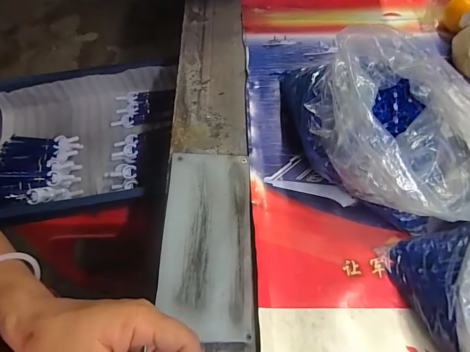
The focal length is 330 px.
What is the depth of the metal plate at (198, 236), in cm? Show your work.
Edge pixels: (204, 154), (203, 343)
Actual size ≈ 20.3 cm
Size in the image = √((204 − 203)² + (343 − 154)²) = 189 px
Depth = focal length × actual size / size in the image = 330 × 20.3 / 189 = 35.4 cm
